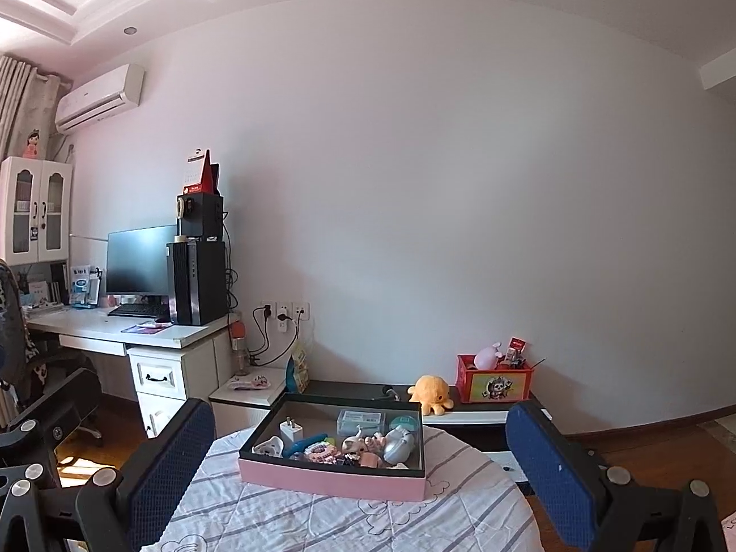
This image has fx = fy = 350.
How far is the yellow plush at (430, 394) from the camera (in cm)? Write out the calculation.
Real size ~ 17.6 cm
Edge pixels: (418, 378), (444, 412)
Size in pixels = sqrt((444 - 418)**2 + (412 - 378)**2) = 43 px
Depth = focal length * real size / size in pixels = 350 * 17.6 / 43 = 143.3 cm
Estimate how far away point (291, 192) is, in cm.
161.0
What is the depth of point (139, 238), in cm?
156.6
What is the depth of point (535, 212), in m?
1.50
